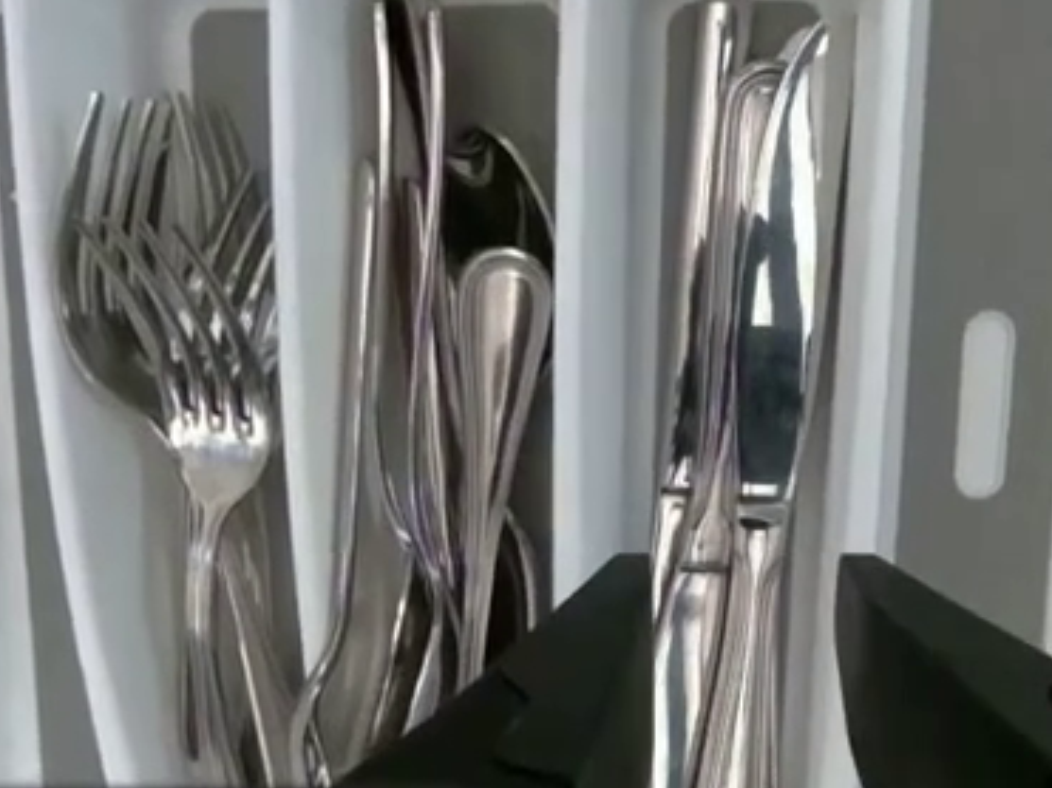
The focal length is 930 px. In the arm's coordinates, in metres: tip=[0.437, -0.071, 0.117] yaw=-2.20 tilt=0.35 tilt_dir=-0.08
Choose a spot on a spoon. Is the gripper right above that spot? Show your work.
Spoon: at (506, 290)
Where the gripper would land: (785, 504)
Gap right in the picture ≈ -0.060 m
Gap up in the picture ≈ 0.047 m
Picture right, in the arm's axes = (cos(yaw), sin(yaw)) = (cos(-2.20), sin(-2.20)) = (-0.589, -0.808)
Picture up, in the arm's axes = (-sin(yaw), cos(yaw)) = (0.808, -0.589)
Move = gap right * picture right + gap up * picture up = -0.060 * (-0.589, -0.808) + 0.047 * (0.808, -0.589) = (0.073, 0.021) m
New position = tip + move = (0.437, -0.071) + (0.073, 0.021) = (0.510, -0.050) m
Length of the move = sqrt(0.073^2 + 0.021^2) = 0.076 m
Lined up (within 0.02 m)? 0.076 >= 0.02, so no
